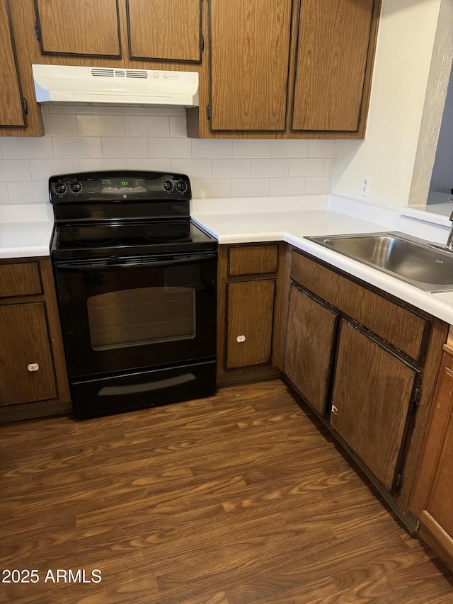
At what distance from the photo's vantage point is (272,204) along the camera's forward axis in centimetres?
271

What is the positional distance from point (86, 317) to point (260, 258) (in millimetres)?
880

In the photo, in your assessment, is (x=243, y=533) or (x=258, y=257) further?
(x=258, y=257)

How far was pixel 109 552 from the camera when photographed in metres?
1.50

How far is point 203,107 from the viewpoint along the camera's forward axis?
83.8 inches

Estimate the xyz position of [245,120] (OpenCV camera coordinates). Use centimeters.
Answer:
(10, -92, 221)

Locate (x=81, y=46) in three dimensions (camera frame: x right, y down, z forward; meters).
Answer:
(-0.63, -1.10, 1.88)

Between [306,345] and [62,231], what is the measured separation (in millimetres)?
1327

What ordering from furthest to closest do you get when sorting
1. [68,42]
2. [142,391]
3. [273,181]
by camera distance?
[273,181]
[142,391]
[68,42]

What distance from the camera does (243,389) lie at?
8.03ft

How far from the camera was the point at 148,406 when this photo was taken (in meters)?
2.26

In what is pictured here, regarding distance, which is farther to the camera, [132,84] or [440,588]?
[132,84]

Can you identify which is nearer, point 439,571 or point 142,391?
point 439,571

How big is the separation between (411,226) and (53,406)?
2.00 m

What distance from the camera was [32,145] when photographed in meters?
2.21

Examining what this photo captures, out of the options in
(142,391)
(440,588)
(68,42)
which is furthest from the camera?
(142,391)

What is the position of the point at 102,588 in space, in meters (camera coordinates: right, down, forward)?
(-0.39, 0.91, 1.38)

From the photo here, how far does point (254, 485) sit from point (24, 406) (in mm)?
1148

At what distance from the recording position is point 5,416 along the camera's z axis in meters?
2.11

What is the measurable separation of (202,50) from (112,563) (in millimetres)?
2141

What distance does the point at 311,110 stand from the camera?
90.6 inches

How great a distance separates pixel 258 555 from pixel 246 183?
6.39 feet

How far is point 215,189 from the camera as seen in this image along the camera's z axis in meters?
2.58
